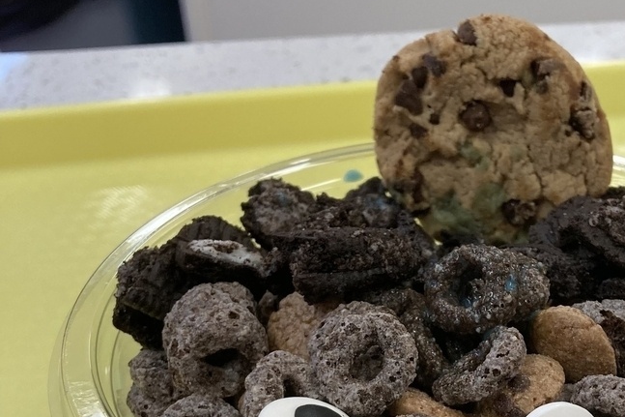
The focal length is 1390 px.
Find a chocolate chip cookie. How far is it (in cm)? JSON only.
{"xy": [488, 129], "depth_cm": 25.0}
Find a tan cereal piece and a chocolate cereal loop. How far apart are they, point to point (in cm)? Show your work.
Tan cereal piece: pixel (439, 413), depth ≈ 21.2 cm
Chocolate cereal loop: pixel (213, 340), depth ≈ 21.9 cm
Offset in the image plane ≈ 3.7 cm
Depth offset = 21.9 - 21.2 = 0.7 cm
Straight-line distance = sqrt(offset in the image plane^2 + depth offset^2) = sqrt(3.7^2 + 0.7^2) = 3.8 cm
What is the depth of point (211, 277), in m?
0.230
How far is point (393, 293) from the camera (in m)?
0.229
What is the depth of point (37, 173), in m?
0.318
